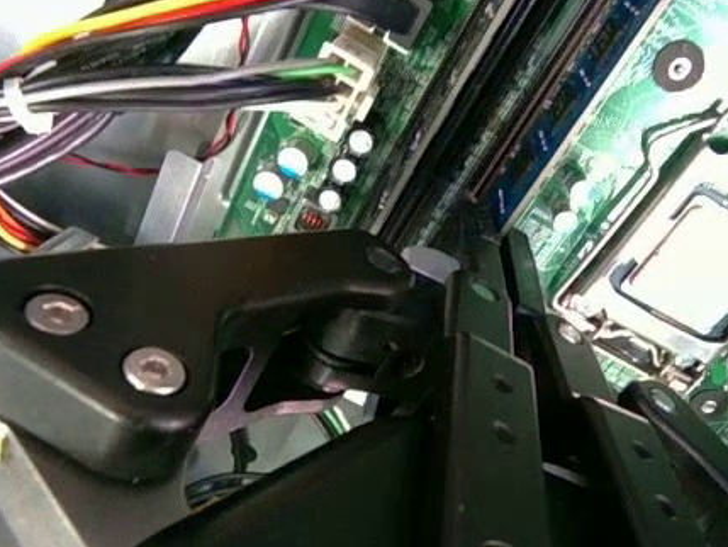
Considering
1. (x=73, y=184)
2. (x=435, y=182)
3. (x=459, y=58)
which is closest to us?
(x=459, y=58)

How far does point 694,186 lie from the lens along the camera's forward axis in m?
0.161

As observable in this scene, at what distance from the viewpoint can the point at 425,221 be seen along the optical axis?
182 mm

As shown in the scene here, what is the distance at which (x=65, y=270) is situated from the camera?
85 millimetres

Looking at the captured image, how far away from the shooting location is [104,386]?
0.072 metres

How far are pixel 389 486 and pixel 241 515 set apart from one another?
0.74 inches

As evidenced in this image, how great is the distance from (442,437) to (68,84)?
3.48 inches

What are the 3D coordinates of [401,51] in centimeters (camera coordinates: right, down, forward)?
(0.9, -5.2, 15.8)

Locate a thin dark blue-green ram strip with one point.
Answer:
[596, 51]

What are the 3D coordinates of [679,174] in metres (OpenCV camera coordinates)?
(0.078, -0.025, 0.161)

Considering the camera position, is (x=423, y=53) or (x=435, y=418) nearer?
(x=435, y=418)

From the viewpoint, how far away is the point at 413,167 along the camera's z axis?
0.531 feet

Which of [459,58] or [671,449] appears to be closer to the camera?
[671,449]

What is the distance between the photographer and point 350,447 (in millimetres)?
83

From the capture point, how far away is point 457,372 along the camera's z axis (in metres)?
0.093

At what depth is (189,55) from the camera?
0.186 meters

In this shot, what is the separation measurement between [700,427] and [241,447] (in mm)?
179

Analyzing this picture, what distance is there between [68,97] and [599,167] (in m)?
0.120
